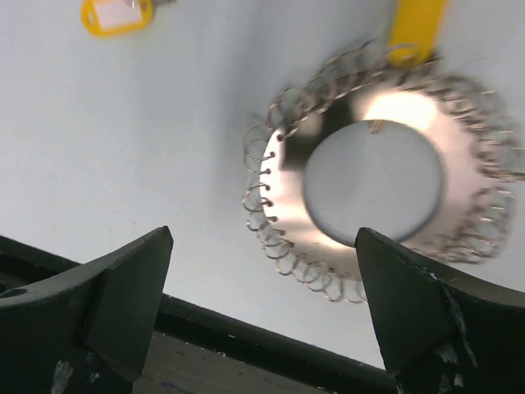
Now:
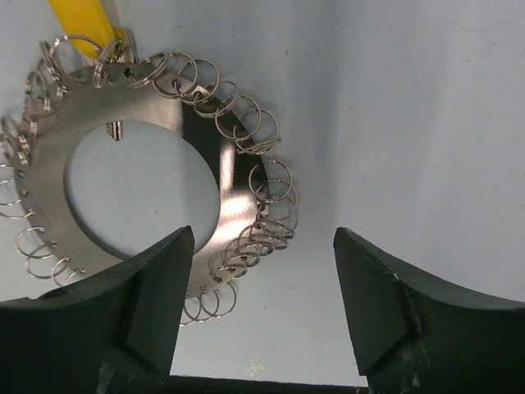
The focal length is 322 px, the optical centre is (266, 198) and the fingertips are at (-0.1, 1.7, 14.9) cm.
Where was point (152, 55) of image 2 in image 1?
[447, 75]
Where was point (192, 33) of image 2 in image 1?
[490, 66]
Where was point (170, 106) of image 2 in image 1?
[440, 120]
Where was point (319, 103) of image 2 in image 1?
out of view
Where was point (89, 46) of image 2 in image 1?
[404, 54]
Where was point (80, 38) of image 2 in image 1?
[411, 47]
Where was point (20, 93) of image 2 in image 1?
[308, 73]
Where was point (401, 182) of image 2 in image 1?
out of view
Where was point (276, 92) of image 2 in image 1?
out of view
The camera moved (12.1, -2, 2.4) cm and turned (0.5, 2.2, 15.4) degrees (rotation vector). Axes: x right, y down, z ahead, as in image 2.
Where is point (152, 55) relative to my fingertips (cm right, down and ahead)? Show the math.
In image 1: (447, 75)
Lens distortion: small
With the camera's turn undone = (447, 75) rotated by (-0.5, -2.2, -15.4) degrees = (393, 39)
Shift in x = 393 - 152 = 241 px
Pixels from centre = 393 - 266 = 127 px
Depth = (focal length * move right - pixels from centre * move ahead) / shift = (322 * 12.1 - 127 * 2.4) / 241 = (3896.2 - 304.8) / 241 = 3591.4 / 241 = 14.9 cm
Right of the camera = (x - centre x) * depth / focal length = (152 - 266) * 14.9 / 322 = -5.3 cm
Down from the camera = (y - centre y) * depth / focal length = (55 - 198) * 14.9 / 322 = -6.6 cm
From the fingertips = (right, down, depth) - fingertips = (-5.3, -6.6, 14.9) - (-0.1, 1.7, 14.9) = (-5.2, -8.3, 0.0) cm
If I closed now, would that point be between the fingertips? no
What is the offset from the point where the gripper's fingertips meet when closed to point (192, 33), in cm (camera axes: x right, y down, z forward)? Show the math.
In image 1: (490, 66)
Lens distortion: small
With the camera's turn undone = (490, 66) rotated by (-0.5, -2.2, -15.4) degrees = (430, 21)
Shift in x = 430 - 192 = 238 px
Pixels from centre = 430 - 266 = 164 px
Depth = (focal length * move right - pixels from centre * move ahead) / shift = (322 * 12.1 - 164 * 2.4) / 238 = (3896.2 - 393.6) / 238 = 3502.6 / 238 = 14.7 cm
Right of the camera = (x - centre x) * depth / focal length = (192 - 266) * 14.7 / 322 = -3.4 cm
Down from the camera = (y - centre y) * depth / focal length = (33 - 198) * 14.7 / 322 = -7.5 cm
From the fingertips = (right, down, depth) - fingertips = (-3.4, -7.5, 14.7) - (-0.1, 1.7, 14.9) = (-3.3, -9.2, -0.2) cm
If I closed now, would that point be between the fingertips? no
